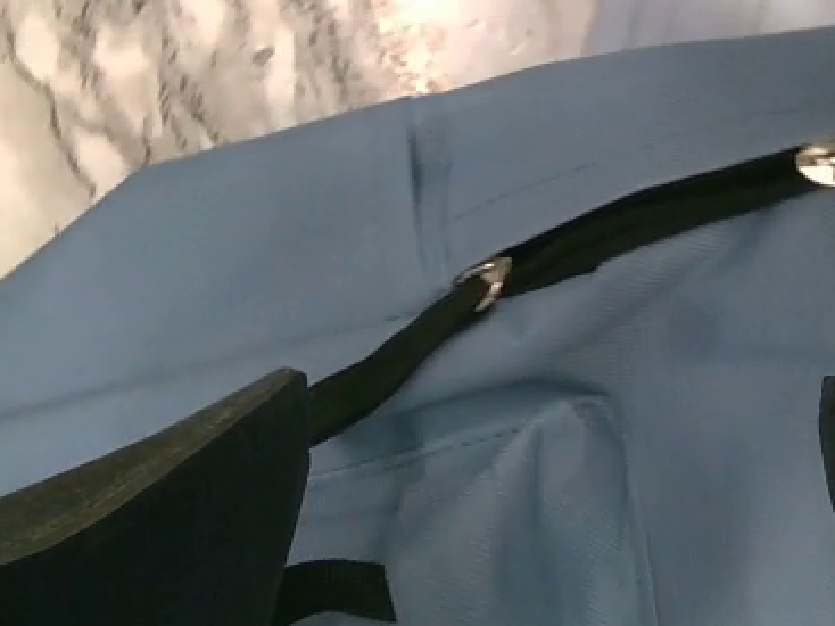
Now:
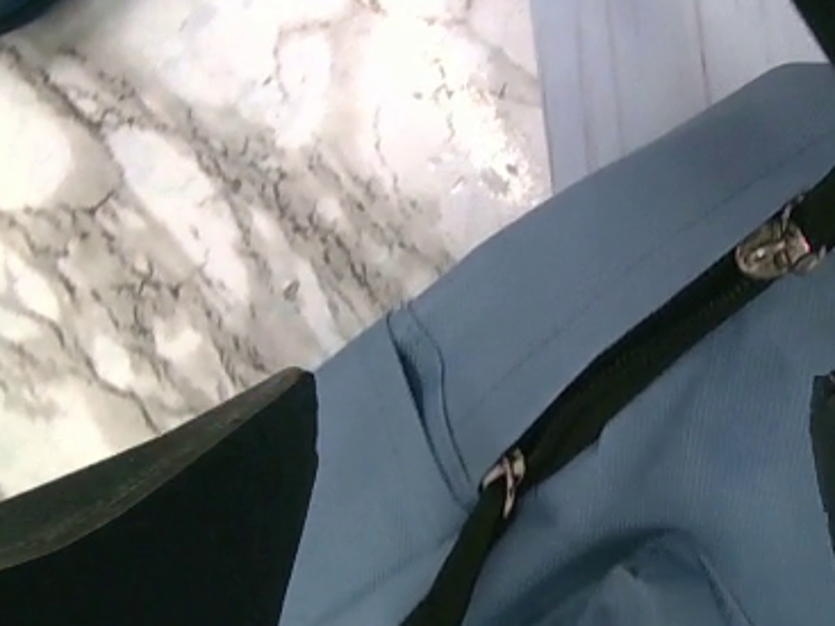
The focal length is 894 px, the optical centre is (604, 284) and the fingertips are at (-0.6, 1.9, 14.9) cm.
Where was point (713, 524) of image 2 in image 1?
[641, 407]
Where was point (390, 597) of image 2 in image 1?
[322, 353]
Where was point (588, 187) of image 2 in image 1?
[663, 51]
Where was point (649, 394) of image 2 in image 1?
[654, 250]
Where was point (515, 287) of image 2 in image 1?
[551, 114]
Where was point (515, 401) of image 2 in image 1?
[519, 214]
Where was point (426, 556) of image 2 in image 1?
[377, 325]
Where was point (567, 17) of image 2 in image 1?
out of view
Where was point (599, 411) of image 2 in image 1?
[602, 248]
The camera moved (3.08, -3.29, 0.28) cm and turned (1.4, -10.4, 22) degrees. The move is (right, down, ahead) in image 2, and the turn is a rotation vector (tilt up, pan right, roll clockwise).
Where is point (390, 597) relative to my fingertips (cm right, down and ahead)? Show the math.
Match in image 1: (322, 353)
Lens distortion: small
Corrected for the turn = (322, 353) rotated by (-1.4, 10.4, -22) degrees = (536, 439)
Parallax in y = 439 − 597 = -158 px
Pixels from centre = 439 − 284 = 155 px
Depth = (focal length × move down − pixels from centre × move ahead) ÷ parallax = (894 × (-3.29) − 155 × 0.28) ÷ (-158) = (-2941.26 − 43.4) ÷ (-158) = -2984.66 ÷ (-158) = 18.9 cm
Right of the camera = (x − centre x) × depth ÷ focal length = (390 − 604) × 18.9 ÷ 894 = -4.5 cm
Down from the camera = (y − centre y) × depth ÷ focal length = (597 − 284) × 18.9 ÷ 894 = 6.6 cm
From the fingertips = (right, down, depth) − fingertips = (-4.5, 6.6, 18.9) − (-0.6, 1.9, 14.9) = (-3.9, 4.7, 4.0) cm
Between the fingers? no
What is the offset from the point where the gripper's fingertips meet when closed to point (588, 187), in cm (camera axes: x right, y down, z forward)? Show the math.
Match in image 1: (663, 51)
Lens distortion: small
Corrected for the turn = (663, 51) rotated by (-1.4, 10.4, -22) degrees = (735, 33)
Parallax in y = 33 − 187 = -154 px
Pixels from centre = 33 − 284 = -251 px
Depth = (focal length × move down − pixels from centre × move ahead) ÷ parallax = (894 × (-3.29) − (-251) × 0.28) ÷ (-154) = (-2941.26 − (-70.28)) ÷ (-154) = -2870.98 ÷ (-154) = 18.6 cm
Right of the camera = (x − centre x) × depth ÷ focal length = (588 − 604) × 18.6 ÷ 894 = -0.3 cm
Down from the camera = (y − centre y) × depth ÷ focal length = (187 − 284) × 18.6 ÷ 894 = -2.0 cm
From the fingertips = (right, down, depth) − fingertips = (-0.3, -2.0, 18.6) − (-0.6, 1.9, 14.9) = (0.3, -3.9, 3.7) cm
Between the fingers? no
